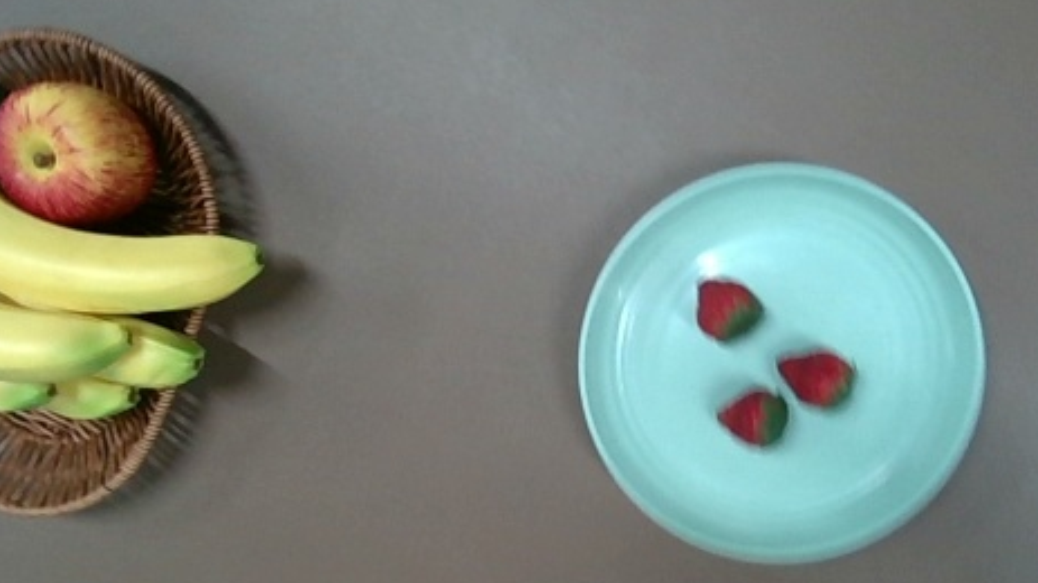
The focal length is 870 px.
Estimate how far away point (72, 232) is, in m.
0.431
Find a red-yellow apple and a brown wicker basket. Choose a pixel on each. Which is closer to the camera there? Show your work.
Red-yellow apple: pixel (72, 153), depth ≈ 42.6 cm
Brown wicker basket: pixel (45, 485), depth ≈ 51.8 cm
Depths: 42.6 < 51.8
Closer to the camera: red-yellow apple
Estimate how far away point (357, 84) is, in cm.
47.0
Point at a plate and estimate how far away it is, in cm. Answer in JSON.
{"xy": [884, 250], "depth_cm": 43.0}
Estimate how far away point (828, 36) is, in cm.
42.8
